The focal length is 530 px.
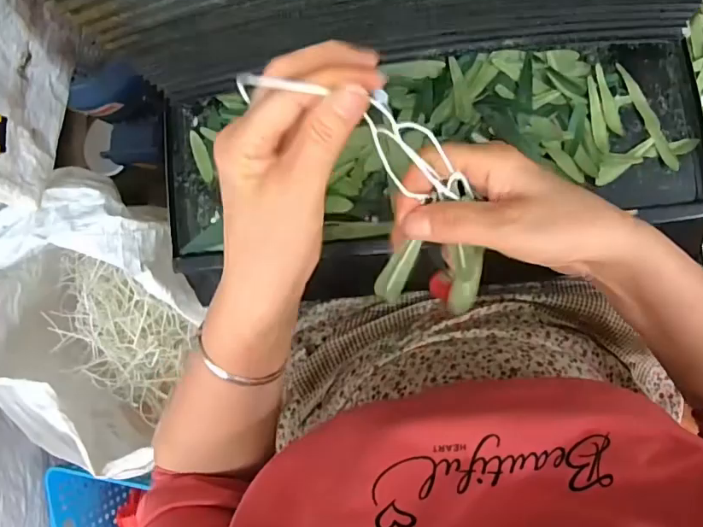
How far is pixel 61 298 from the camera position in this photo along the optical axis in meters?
0.703

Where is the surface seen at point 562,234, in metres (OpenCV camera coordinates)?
(0.107, -0.014, 0.252)

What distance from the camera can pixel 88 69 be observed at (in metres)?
0.555

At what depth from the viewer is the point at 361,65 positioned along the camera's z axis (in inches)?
8.66

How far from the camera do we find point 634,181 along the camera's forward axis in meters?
0.410

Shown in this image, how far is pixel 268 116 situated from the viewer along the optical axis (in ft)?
0.748

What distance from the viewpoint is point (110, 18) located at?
0.319 meters

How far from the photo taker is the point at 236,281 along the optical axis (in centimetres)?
26.0

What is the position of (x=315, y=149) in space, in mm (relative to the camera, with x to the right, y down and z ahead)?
(-16, -50, 228)

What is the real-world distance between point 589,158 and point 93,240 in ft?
1.521

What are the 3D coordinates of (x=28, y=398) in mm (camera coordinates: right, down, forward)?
(-375, 163, 516)

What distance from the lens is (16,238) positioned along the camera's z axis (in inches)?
18.68

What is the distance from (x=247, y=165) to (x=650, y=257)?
0.216m

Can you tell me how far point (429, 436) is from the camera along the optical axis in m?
0.267

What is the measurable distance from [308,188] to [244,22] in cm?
19.4
